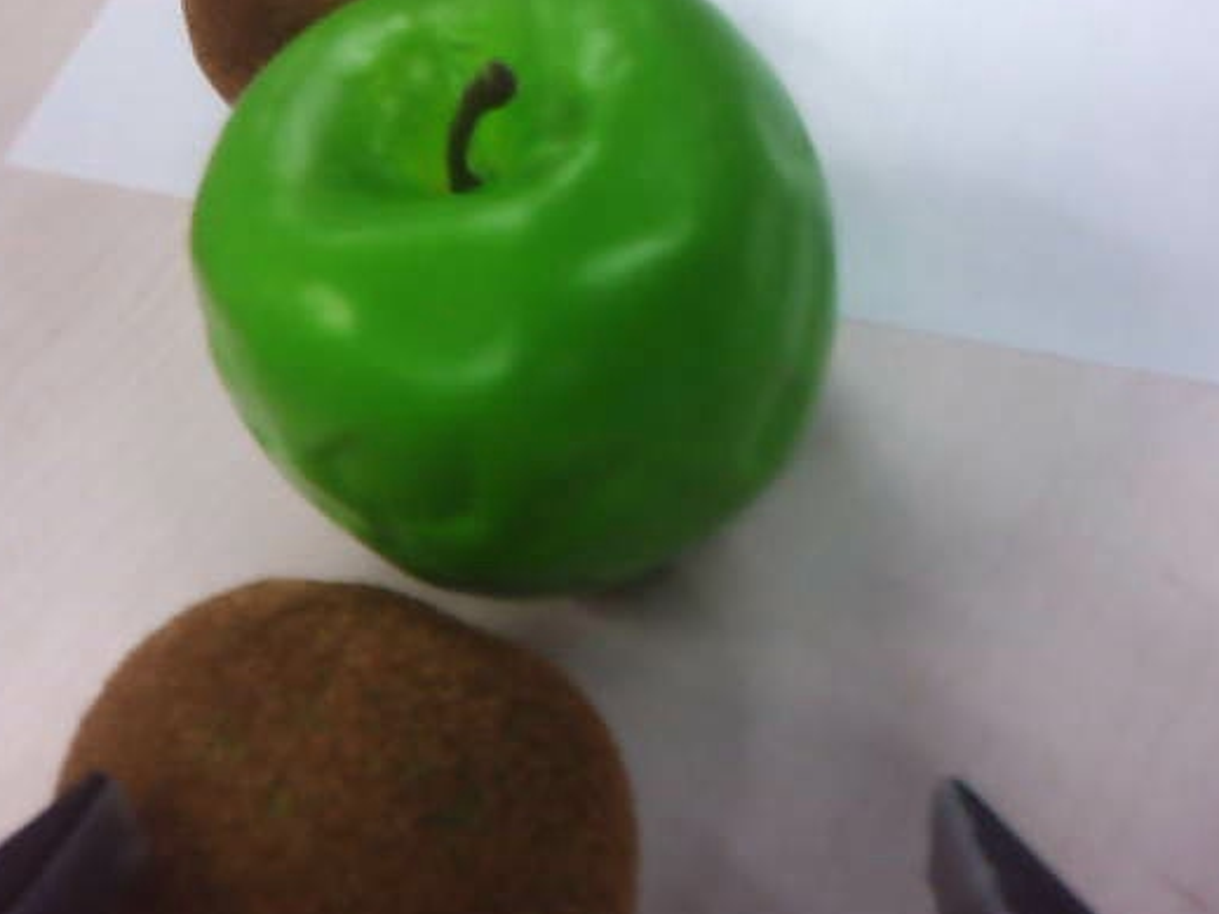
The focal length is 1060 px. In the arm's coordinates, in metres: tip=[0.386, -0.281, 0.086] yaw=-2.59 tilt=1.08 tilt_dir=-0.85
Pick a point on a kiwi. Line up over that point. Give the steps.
Kiwi: pixel (337, 755)
Going straight down, the gripper lands at: (560, 815)
Offset right in the picture ≈ -0.019 m
Offset up in the picture ≈ 0.003 m
Picture right, in the arm's axes = (cos(yaw), sin(yaw)) = (cos(-2.59), sin(-2.59)) = (-0.852, -0.524)
Picture up, in the arm's axes = (-sin(yaw), cos(yaw)) = (0.524, -0.852)
Move = offset right × picture right + offset up × picture up = -0.019 × (-0.852, -0.524) + 0.003 × (0.524, -0.852) = (0.018, 0.007) m
Goal = tip + move = (0.386, -0.281) + (0.018, 0.007) = (0.404, -0.274) m
Length of the move = √(0.018² + 0.007²) = 0.019 m
Lined up before moving (within 0.02 m)? 0.019 < 0.02, so yes
